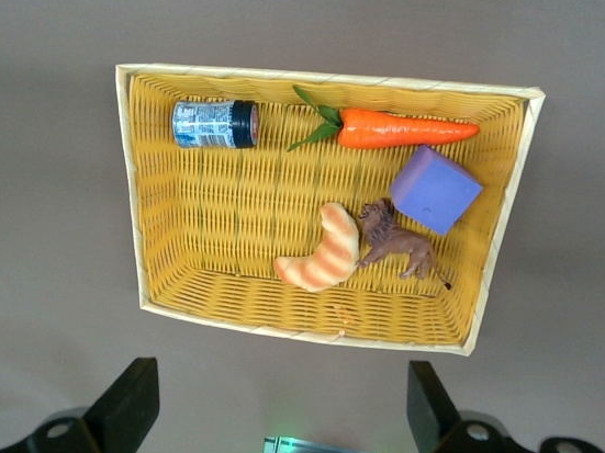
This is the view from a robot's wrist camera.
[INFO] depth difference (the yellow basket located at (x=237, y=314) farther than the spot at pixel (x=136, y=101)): 92 millimeters
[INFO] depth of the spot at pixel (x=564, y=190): 451 millimeters
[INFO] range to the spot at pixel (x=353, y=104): 421 millimeters
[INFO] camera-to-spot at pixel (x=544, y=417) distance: 575 millimeters
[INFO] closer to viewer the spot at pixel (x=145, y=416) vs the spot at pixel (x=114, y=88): the spot at pixel (x=145, y=416)
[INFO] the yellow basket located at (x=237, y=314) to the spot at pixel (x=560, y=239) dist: 382 millimeters
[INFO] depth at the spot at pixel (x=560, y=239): 473 millimeters
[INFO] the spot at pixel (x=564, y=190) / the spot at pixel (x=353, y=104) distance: 251 millimeters
